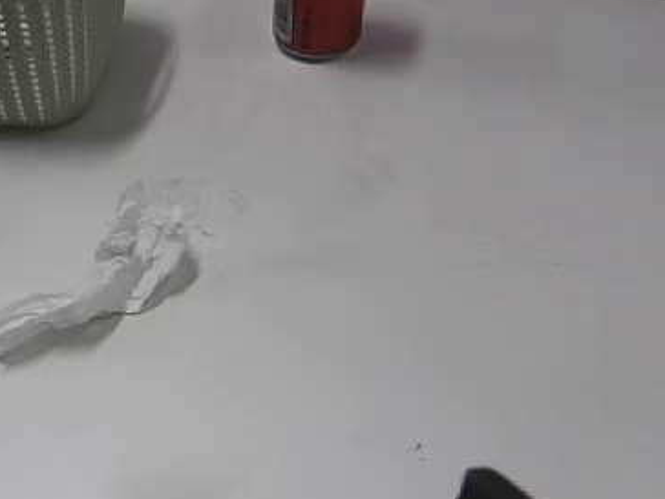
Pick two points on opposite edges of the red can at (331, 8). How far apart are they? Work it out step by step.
True size: about 5.5 cm
Opposite edges: (274, 8), (364, 8)
Size in the image = 364 - 274 = 90 px
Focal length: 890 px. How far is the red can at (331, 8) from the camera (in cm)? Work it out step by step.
Distance from the camera = focal length * true size / size in the image = 890 * 5.5 / 90 = 54.4 cm
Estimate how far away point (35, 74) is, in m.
0.481
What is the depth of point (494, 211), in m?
0.476
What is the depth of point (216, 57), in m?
0.568
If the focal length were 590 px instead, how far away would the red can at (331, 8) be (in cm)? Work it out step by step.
Distance from the camera = focal length * true size / size in the image = 590 * 5.5 / 90 = 36.1 cm
